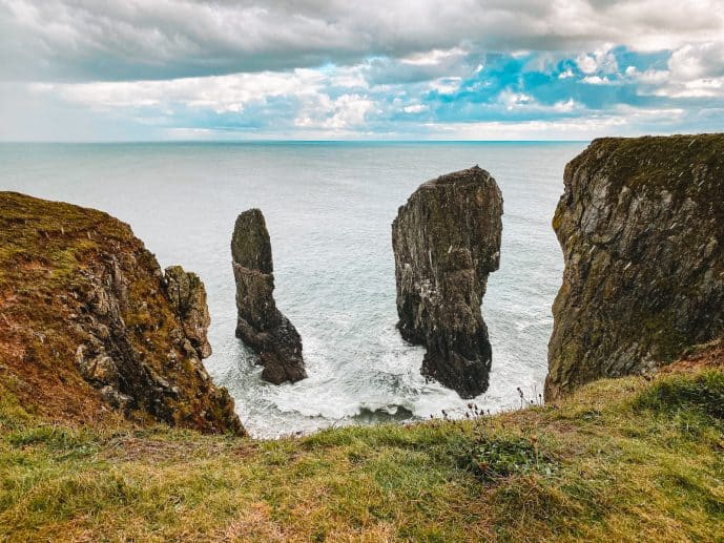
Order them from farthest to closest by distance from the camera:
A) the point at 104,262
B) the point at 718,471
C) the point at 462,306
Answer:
the point at 462,306
the point at 104,262
the point at 718,471

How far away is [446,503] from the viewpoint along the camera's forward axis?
22.1 ft

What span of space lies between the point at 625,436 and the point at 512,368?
96.6ft

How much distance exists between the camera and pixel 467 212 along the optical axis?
3691cm

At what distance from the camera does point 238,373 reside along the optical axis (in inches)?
1468

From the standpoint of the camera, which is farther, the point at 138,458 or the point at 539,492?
the point at 138,458

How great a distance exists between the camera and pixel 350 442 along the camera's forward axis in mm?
9391

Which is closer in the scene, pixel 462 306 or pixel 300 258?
pixel 462 306

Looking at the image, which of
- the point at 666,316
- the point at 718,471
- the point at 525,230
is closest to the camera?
the point at 718,471

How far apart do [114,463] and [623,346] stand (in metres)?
21.5

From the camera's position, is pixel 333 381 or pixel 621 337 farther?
pixel 333 381

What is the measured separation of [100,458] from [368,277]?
50.1 meters

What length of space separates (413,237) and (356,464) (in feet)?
107

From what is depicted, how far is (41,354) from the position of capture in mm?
10805

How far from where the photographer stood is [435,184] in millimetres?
36625

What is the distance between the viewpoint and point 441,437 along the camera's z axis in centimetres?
923

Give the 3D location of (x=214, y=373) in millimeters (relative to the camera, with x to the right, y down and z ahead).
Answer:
(-13461, 9326, 37031)

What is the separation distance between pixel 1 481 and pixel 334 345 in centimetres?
3560

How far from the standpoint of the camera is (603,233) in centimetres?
2214

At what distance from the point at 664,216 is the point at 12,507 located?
81.3 feet

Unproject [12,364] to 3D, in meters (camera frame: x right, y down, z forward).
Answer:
(-8.79, 2.35, 10.17)

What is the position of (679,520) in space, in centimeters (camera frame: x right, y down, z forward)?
(492, 386, 627)

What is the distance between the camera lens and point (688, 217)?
18.7 m
